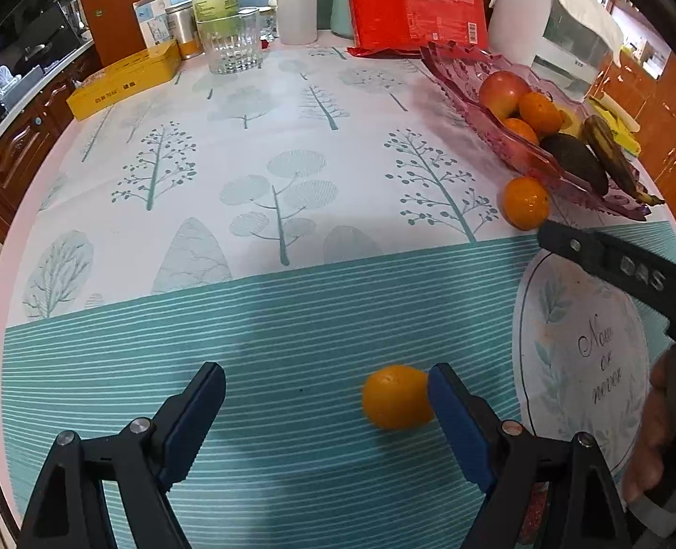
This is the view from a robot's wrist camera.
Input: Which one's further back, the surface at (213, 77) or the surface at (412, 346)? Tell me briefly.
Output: The surface at (213, 77), by depth.
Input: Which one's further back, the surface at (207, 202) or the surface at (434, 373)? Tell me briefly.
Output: The surface at (207, 202), by depth.
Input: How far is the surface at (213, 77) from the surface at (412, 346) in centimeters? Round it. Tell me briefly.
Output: Roughly 39 cm.
